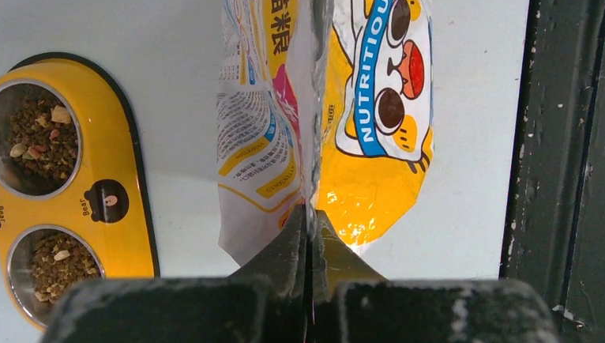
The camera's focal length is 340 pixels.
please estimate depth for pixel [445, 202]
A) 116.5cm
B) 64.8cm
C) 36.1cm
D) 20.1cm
C) 36.1cm
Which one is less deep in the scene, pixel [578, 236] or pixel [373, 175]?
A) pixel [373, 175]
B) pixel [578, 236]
A) pixel [373, 175]
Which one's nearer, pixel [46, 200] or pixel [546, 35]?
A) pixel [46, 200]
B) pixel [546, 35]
B) pixel [546, 35]
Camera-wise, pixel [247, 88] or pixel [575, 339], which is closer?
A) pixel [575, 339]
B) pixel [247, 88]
B) pixel [247, 88]
